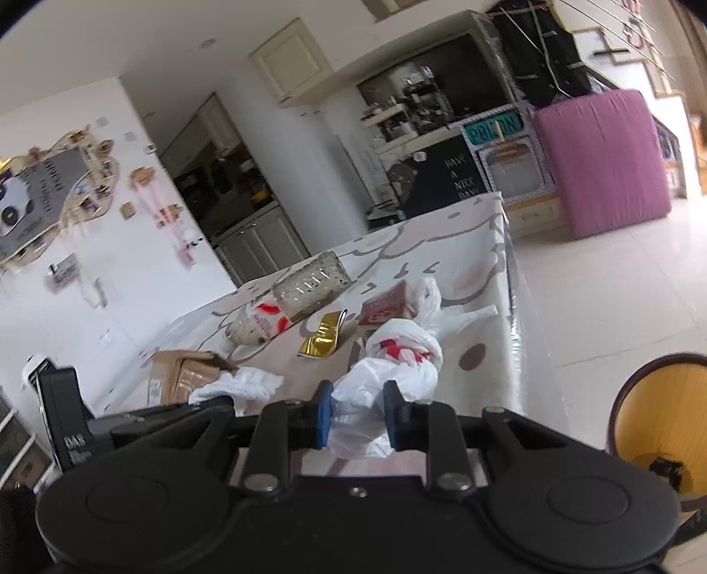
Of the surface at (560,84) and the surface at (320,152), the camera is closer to the surface at (560,84).
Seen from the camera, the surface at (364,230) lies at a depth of 251 cm.
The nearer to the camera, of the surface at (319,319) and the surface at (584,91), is the surface at (319,319).
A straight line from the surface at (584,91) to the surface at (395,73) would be 131 cm long.
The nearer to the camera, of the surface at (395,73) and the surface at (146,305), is the surface at (146,305).
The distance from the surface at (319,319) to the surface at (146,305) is 104 cm.
